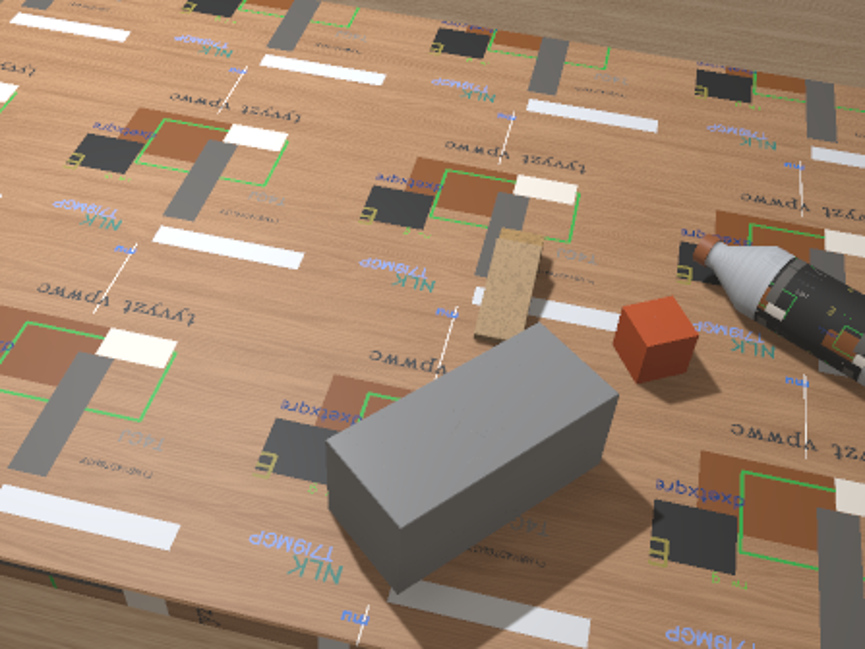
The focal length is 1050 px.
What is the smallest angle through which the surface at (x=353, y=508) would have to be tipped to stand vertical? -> Roughly 0°
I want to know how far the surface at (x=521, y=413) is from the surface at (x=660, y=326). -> Roughly 19.6 centimetres
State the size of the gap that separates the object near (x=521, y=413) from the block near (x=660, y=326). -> Roughly 8.7 centimetres
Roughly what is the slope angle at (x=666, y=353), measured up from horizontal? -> Roughly 89°
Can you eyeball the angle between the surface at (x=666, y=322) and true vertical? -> Roughly 90°
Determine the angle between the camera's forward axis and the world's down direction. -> Roughly 43°
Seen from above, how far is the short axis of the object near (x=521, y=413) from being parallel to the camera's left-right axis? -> Roughly 50°
